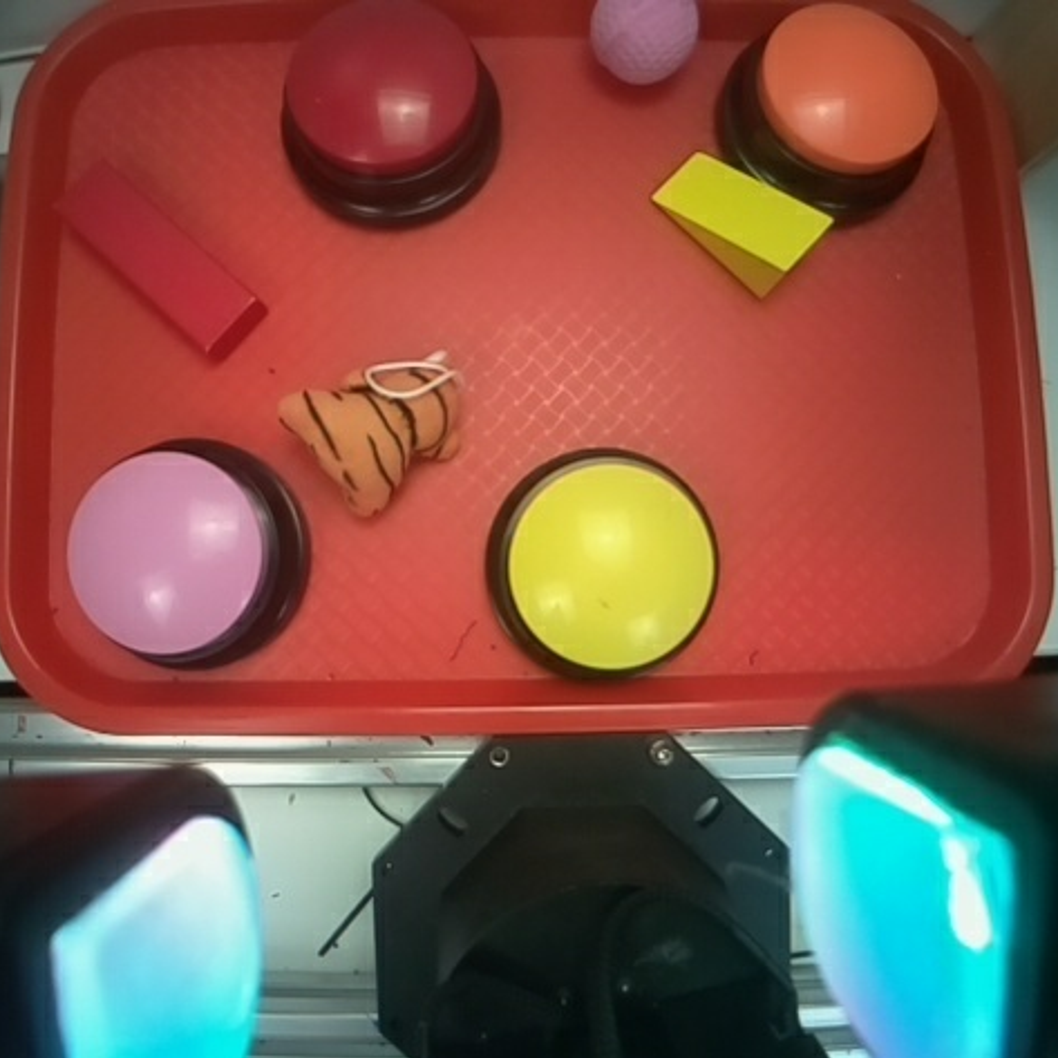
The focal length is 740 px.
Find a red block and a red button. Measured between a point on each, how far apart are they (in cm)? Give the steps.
Red block: at (157, 256), depth ≈ 27.2 cm
Red button: at (388, 106), depth ≈ 25.5 cm
Difference across the image ≈ 10.2 cm
Depth difference = 27.2 - 25.5 = 1.7 cm
Distance = √(difference across the image² + depth difference²) = √(10.2² + 1.7²) = 10.3 cm
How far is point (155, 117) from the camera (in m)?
0.289
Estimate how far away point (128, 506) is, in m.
0.247
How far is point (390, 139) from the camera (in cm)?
25.9
